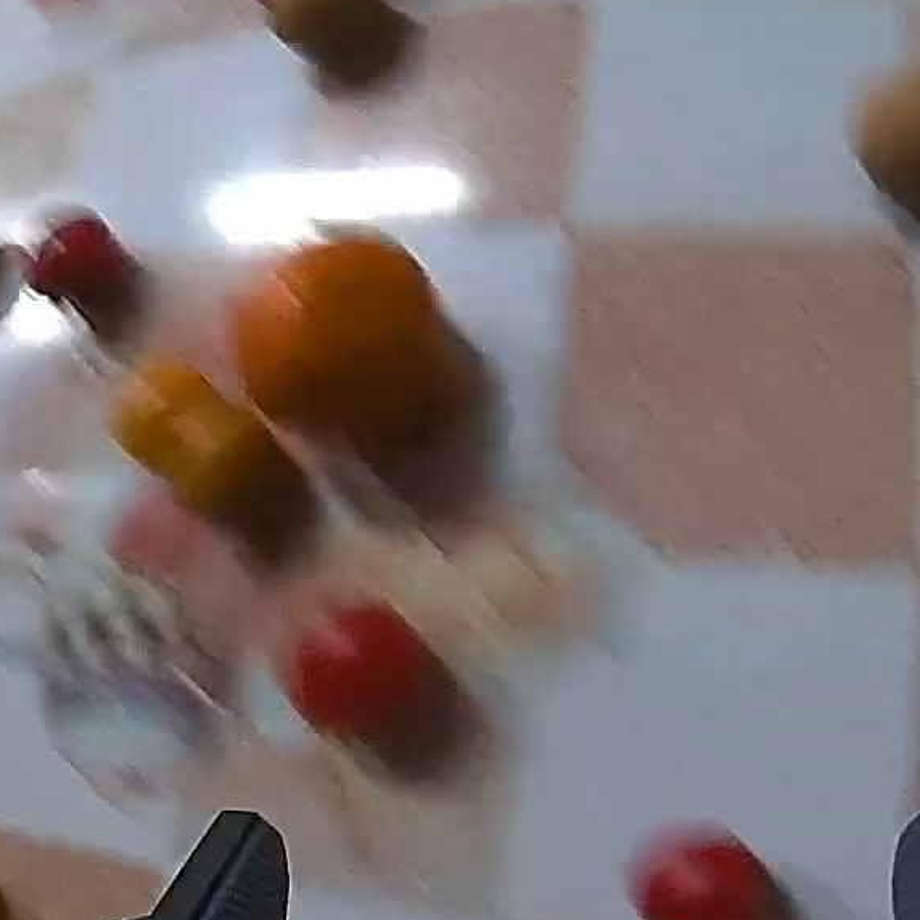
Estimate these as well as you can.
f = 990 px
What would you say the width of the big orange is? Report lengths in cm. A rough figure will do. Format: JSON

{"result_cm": 4}

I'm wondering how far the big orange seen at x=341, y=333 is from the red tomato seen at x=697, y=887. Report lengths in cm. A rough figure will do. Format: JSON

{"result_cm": 10}

